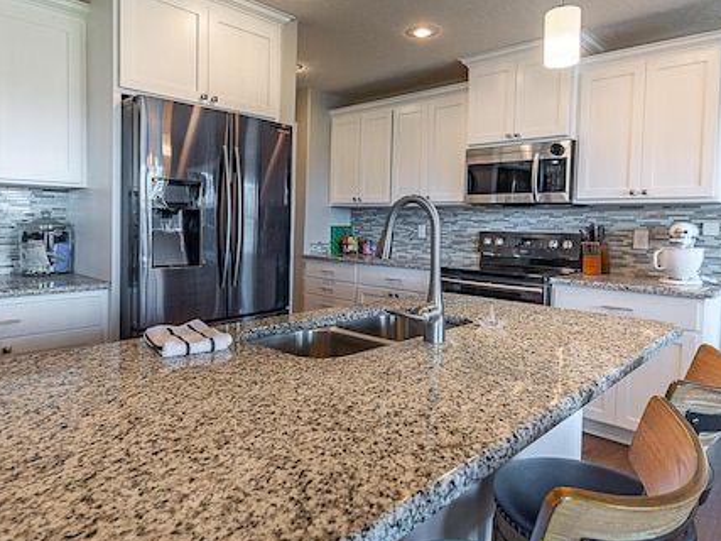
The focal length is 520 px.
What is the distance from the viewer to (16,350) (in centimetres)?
223

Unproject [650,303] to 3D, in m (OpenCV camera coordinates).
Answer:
(1.53, 0.17, 2.85)

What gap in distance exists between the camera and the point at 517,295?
3226 millimetres

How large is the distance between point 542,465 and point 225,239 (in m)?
1.92

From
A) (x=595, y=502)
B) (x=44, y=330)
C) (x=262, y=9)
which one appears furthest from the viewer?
(x=262, y=9)

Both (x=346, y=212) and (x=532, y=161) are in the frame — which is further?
(x=346, y=212)

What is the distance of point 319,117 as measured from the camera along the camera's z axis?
4768mm

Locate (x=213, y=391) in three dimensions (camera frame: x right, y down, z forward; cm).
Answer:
(-28, 22, 98)

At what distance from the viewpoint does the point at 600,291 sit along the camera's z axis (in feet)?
9.91

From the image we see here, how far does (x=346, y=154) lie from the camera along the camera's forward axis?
15.3ft

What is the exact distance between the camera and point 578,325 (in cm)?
173

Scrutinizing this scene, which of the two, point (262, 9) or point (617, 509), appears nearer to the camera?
point (617, 509)

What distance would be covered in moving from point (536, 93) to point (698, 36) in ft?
2.89

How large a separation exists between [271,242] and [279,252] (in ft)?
0.30

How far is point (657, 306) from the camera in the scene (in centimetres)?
283

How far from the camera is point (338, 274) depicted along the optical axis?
14.2 feet

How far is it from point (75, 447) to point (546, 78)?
11.2 feet

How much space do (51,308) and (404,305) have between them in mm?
1597

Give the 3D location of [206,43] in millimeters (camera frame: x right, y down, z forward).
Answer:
(-809, -1196, 2671)

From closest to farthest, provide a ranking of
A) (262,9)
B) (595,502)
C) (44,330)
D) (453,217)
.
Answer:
1. (595,502)
2. (44,330)
3. (262,9)
4. (453,217)

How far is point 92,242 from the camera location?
261 cm

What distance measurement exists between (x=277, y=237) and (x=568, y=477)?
2.09 m

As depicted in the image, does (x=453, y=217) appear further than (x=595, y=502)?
Yes
